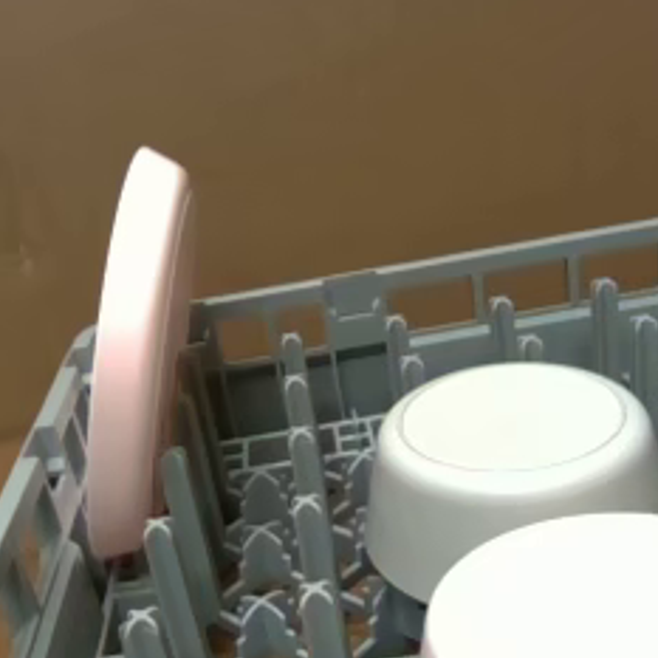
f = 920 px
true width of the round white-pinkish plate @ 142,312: 3.1 centimeters.
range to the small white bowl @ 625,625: 22.4 centimeters.
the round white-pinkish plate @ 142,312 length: 15.8 centimeters.
